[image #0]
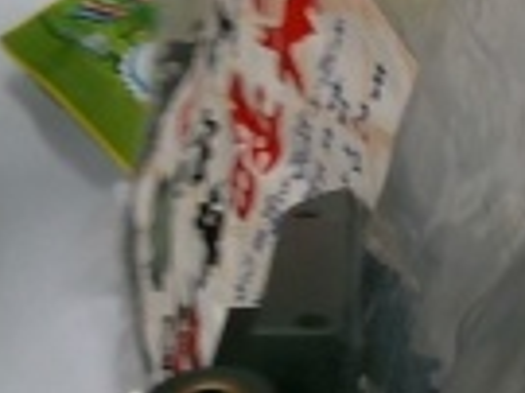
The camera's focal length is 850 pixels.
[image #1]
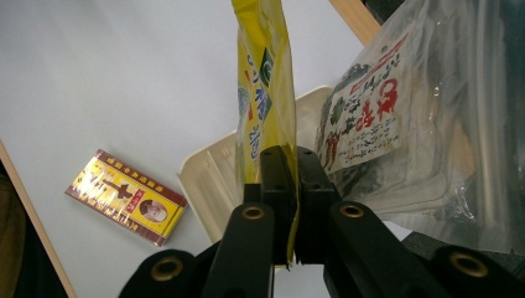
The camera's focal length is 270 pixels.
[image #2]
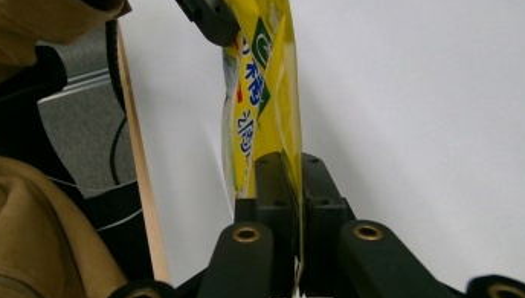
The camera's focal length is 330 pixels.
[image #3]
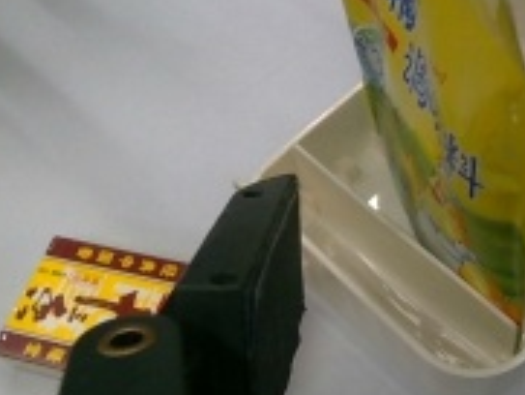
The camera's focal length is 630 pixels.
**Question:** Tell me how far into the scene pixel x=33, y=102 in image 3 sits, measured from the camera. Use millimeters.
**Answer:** About 413 millimeters

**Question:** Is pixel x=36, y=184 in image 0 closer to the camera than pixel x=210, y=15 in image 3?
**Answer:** Yes

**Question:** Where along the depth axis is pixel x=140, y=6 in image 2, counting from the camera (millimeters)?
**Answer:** About 467 millimeters

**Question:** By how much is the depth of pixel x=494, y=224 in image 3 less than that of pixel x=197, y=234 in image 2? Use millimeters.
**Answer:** 116 millimeters

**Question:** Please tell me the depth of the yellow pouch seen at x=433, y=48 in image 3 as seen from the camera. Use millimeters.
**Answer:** About 162 millimeters

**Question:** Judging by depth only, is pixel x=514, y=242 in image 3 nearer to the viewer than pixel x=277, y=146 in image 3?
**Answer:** Yes

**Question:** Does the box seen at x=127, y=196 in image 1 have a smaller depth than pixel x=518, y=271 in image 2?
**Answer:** No

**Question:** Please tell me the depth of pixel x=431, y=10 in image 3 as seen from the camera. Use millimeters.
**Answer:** About 155 millimeters

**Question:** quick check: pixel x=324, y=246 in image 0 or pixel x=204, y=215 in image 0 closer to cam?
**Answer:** Pixel x=324, y=246 in image 0

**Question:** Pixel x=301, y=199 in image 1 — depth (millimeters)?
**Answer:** About 84 millimeters

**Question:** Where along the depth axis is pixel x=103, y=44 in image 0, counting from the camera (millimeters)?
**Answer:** About 372 millimeters

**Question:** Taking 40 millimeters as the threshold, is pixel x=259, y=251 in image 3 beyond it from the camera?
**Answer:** Yes

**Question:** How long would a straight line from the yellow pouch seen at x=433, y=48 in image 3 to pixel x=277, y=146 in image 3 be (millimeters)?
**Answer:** About 203 millimeters

